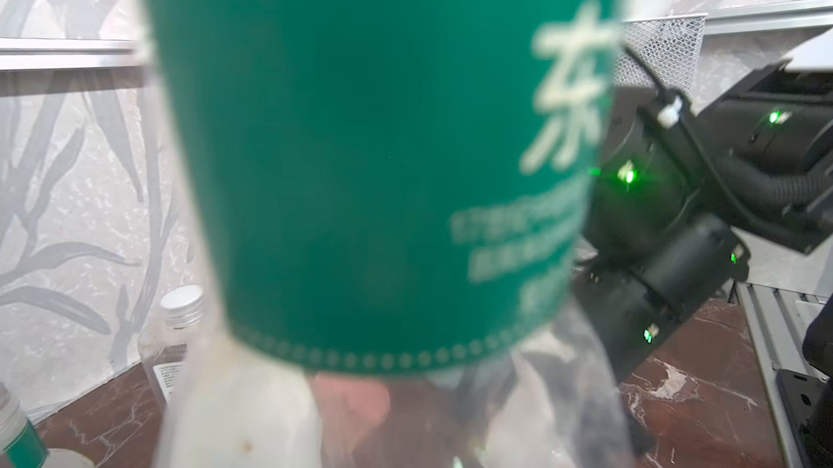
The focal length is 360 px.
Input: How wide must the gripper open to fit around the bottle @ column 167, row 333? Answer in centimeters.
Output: 4 centimetres.
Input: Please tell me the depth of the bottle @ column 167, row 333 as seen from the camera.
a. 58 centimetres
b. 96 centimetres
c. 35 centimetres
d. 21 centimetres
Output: c. 35 centimetres
